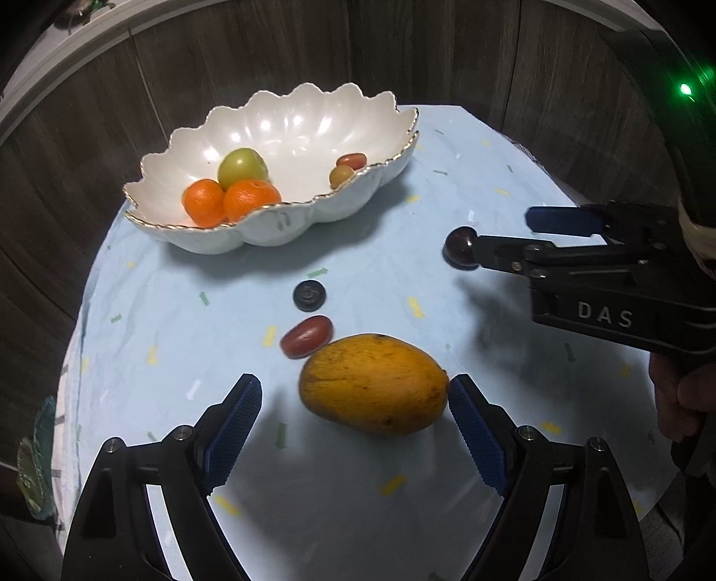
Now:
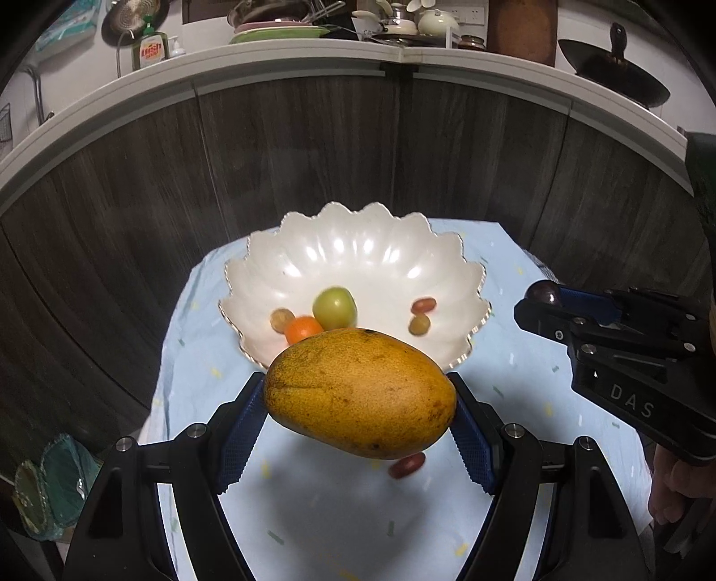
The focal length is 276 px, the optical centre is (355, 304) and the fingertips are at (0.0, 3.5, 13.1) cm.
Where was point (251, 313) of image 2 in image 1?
[160, 197]
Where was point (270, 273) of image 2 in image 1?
[191, 163]
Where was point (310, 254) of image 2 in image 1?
[234, 138]
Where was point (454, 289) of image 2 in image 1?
[388, 144]
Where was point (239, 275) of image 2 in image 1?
[154, 166]
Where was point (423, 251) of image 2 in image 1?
[357, 117]
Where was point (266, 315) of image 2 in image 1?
[179, 198]
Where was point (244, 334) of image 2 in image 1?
[147, 214]
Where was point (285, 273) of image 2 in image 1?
[208, 160]
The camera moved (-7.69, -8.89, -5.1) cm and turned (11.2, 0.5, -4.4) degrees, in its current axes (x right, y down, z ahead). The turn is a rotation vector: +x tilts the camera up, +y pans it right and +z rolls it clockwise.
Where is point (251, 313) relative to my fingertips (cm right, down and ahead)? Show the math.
In image 1: (160, 197)
Lens distortion: too large to triangulate
Depth by eye ≈ 28.2 cm
Right of the camera ≈ -11.2 cm
Down from the camera ≈ 1.0 cm
Offset = (right, down, depth) − fingertips = (-11.2, 1.0, 28.2) − (0.0, 3.5, 13.1) = (-11.2, -2.5, 15.1) cm
Would the fingertips close on that exact spot? no
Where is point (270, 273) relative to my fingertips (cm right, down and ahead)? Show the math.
In image 1: (191, 163)
Lens distortion: too large to triangulate
Depth by eye ≈ 33.1 cm
Right of the camera ≈ -10.6 cm
Down from the camera ≈ -3.8 cm
Offset = (right, down, depth) − fingertips = (-10.6, -3.8, 33.1) − (0.0, 3.5, 13.1) = (-10.6, -7.3, 20.0) cm
Would the fingertips close on that exact spot? no
